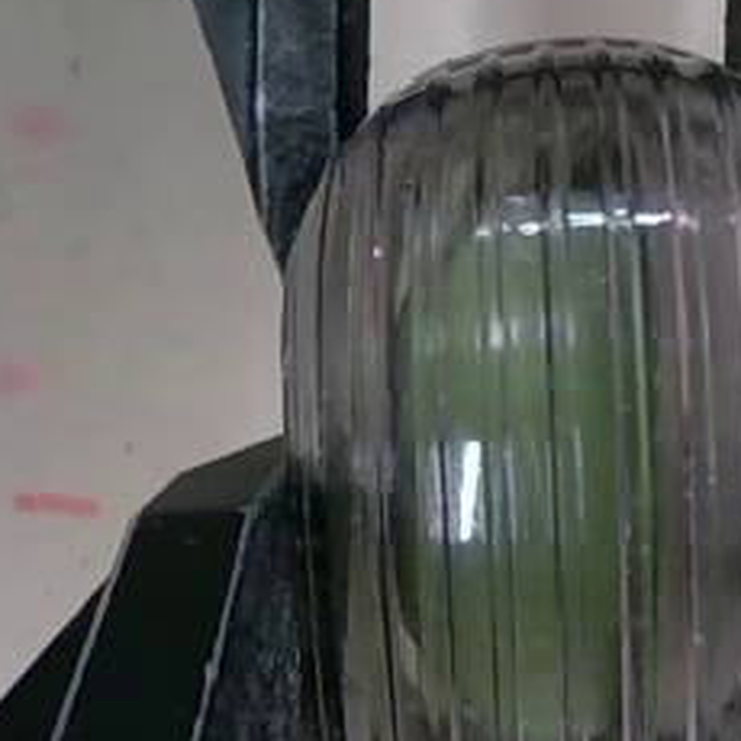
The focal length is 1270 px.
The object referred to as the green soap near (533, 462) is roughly 3.4 centimeters long.
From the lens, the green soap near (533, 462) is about 8.1 centimeters away.
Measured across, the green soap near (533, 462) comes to 1.6 centimeters.
